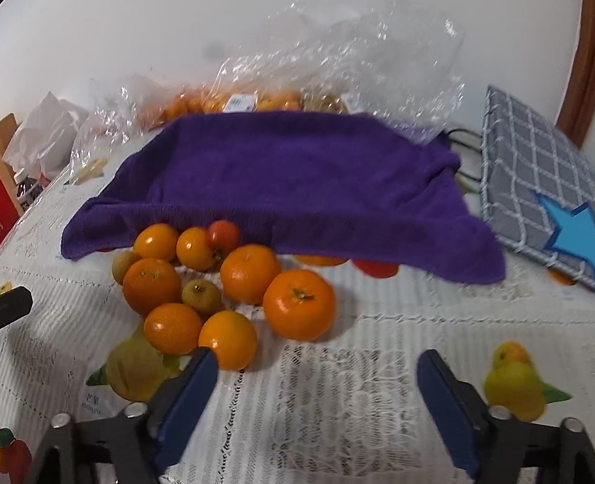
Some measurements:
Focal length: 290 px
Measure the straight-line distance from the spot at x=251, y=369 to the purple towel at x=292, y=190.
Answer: 17 cm
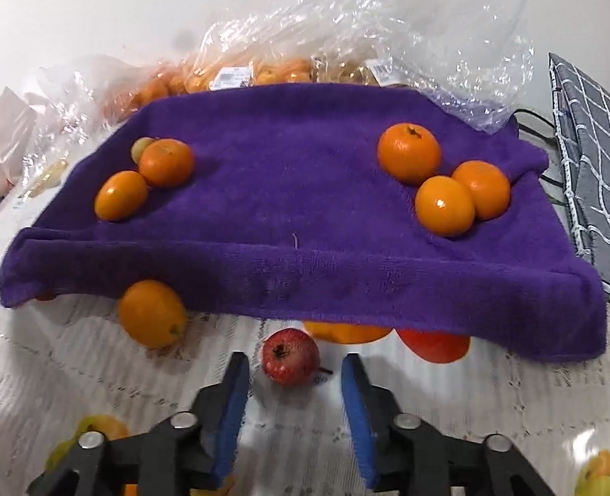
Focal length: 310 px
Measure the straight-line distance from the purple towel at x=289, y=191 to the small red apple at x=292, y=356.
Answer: 12 cm
